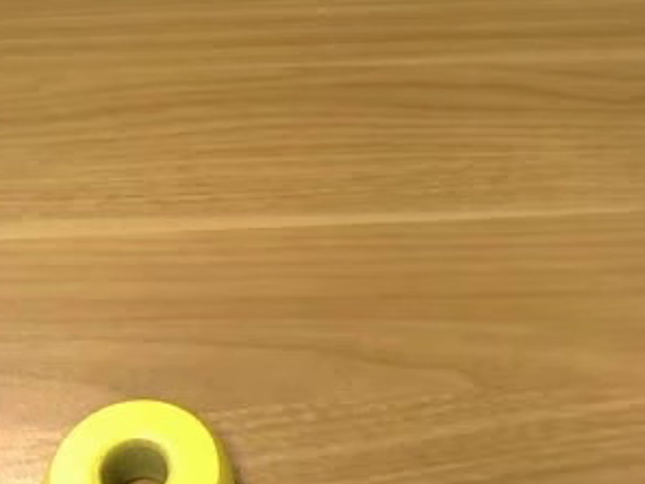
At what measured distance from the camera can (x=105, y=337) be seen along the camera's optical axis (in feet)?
0.883

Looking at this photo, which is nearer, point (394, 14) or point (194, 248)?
point (194, 248)

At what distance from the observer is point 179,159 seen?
33.7cm

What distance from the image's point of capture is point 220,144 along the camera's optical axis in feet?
1.135

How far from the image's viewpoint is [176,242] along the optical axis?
30.2 centimetres

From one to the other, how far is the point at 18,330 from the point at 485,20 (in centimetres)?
28.3

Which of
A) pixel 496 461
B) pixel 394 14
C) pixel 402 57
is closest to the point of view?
pixel 496 461

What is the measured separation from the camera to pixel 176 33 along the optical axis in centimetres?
40.7

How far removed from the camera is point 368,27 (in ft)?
1.384

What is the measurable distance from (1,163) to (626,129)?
0.859 ft

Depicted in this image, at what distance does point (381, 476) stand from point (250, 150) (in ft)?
0.501

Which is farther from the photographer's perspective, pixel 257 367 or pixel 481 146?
pixel 481 146

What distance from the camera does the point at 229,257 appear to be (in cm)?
29.9

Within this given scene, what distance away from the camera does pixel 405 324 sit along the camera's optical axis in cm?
28.2

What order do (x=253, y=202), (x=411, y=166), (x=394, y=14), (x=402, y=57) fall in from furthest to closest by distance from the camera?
1. (x=394, y=14)
2. (x=402, y=57)
3. (x=411, y=166)
4. (x=253, y=202)

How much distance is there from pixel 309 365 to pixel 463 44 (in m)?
0.213

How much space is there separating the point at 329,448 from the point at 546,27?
275 mm

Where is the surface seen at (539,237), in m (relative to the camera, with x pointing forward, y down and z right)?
(0.317, -0.002, 0.080)

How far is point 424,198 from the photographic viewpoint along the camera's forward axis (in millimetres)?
329

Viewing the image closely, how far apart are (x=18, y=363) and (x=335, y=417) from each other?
0.099 metres

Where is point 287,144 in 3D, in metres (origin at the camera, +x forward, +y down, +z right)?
(0.349, -0.040, -0.014)

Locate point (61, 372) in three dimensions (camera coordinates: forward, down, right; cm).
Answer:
(25.8, 4.0, -8.0)
